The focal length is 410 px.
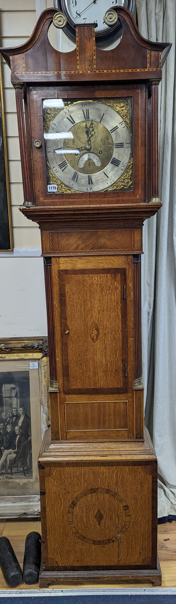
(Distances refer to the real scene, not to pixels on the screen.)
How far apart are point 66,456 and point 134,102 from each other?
1.40 metres

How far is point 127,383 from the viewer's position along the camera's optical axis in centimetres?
171

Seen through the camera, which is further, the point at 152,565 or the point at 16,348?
the point at 16,348

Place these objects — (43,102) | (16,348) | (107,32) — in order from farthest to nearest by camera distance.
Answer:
(16,348)
(107,32)
(43,102)

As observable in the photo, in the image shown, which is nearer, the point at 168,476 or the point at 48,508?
the point at 48,508

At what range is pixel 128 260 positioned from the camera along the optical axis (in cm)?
163

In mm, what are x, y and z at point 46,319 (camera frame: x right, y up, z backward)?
(-197, -82, -1988)

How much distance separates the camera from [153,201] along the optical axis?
1531 mm

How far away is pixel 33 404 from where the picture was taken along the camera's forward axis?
7.43 feet

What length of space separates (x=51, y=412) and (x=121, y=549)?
2.16 ft

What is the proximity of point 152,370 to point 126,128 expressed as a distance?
4.23ft

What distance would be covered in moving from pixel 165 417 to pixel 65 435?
2.47ft

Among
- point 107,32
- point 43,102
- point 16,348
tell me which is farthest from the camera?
point 16,348

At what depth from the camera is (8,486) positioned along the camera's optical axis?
227cm

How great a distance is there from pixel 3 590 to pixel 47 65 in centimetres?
215

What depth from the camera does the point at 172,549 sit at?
6.62ft

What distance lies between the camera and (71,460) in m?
1.70

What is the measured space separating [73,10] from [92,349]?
4.96ft

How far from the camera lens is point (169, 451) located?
2.32 metres

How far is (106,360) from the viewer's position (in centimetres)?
170

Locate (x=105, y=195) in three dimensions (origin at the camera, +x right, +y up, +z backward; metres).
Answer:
(0.07, 0.40, -1.57)

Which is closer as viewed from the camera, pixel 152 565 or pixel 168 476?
pixel 152 565

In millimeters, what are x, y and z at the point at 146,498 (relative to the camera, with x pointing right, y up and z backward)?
(243, -820, -1729)
